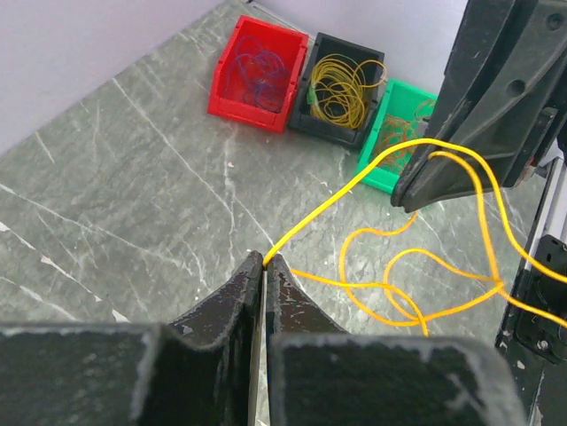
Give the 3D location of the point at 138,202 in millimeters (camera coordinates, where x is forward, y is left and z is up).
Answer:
(528, 201, 14)

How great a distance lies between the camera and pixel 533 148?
21.7 cm

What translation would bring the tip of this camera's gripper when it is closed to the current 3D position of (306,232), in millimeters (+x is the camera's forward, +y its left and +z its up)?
(402, -39, -9)

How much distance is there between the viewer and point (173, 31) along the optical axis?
69.3 cm

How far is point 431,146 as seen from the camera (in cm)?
20.0

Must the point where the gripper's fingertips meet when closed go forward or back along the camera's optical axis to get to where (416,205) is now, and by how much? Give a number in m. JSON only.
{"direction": "forward", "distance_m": 0.053}

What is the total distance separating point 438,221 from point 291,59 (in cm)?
36.2

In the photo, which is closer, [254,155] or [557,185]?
[254,155]

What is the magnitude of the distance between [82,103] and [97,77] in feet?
0.156

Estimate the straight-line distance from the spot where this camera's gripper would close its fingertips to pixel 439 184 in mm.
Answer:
109

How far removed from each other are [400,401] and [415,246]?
57.4cm

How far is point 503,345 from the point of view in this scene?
0.519 m

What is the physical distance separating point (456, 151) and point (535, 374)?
0.466 m

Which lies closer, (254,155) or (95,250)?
(95,250)

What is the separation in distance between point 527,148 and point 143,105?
21.70 inches

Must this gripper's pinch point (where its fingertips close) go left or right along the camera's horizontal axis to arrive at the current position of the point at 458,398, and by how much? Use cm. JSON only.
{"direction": "right", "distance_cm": 2.1}

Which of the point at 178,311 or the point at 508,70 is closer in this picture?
the point at 508,70

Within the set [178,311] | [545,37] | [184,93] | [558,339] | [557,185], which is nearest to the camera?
[545,37]

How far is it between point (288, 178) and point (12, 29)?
395mm

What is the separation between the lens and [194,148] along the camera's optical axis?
1.926ft

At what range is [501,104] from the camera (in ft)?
0.632

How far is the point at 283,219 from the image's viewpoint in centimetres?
55.4

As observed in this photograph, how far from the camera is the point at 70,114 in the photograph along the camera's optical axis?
578 millimetres

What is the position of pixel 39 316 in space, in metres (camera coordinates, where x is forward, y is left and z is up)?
(0.439, 0.284, -0.120)

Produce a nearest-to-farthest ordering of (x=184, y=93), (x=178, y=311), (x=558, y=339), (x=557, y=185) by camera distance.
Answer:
(x=178, y=311) < (x=558, y=339) < (x=184, y=93) < (x=557, y=185)

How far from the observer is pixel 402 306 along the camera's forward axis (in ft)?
1.702

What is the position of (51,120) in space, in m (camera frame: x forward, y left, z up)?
(0.567, 0.347, 0.139)
